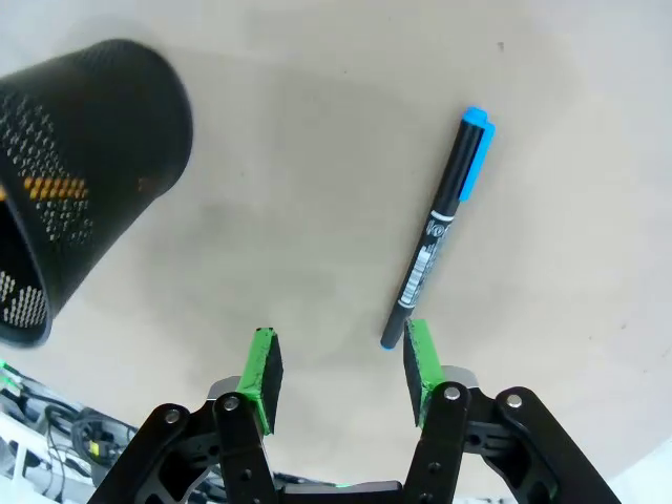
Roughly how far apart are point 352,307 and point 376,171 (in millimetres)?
77

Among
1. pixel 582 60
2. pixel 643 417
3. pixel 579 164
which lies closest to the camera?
pixel 582 60

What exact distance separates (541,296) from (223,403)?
0.563 feet

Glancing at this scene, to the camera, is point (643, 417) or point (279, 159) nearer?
point (279, 159)

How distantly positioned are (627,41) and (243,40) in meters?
0.160

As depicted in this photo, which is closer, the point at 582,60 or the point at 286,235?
the point at 582,60

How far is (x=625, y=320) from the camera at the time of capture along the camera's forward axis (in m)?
0.196

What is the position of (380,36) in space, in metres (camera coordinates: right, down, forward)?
(0.016, -0.082, 0.122)

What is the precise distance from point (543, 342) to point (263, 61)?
217 mm

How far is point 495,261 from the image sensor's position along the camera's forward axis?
6.98 inches

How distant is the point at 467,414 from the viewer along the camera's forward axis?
90 millimetres

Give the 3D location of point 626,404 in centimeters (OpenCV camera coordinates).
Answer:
(26.5, 13.2, 25.7)

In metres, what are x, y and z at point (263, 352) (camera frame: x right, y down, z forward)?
(-0.025, 0.031, 0.126)

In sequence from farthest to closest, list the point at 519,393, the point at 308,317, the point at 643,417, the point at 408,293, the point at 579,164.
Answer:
the point at 643,417 > the point at 308,317 > the point at 408,293 > the point at 579,164 > the point at 519,393

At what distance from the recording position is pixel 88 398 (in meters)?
0.299

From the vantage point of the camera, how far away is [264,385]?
4.38 inches

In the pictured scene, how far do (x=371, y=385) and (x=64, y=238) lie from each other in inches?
8.12

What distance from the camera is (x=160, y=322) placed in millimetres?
219

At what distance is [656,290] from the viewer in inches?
7.11

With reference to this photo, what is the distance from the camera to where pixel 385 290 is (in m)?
0.192

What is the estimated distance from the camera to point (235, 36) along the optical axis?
124 millimetres

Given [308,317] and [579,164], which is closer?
[579,164]

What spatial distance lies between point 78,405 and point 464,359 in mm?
731
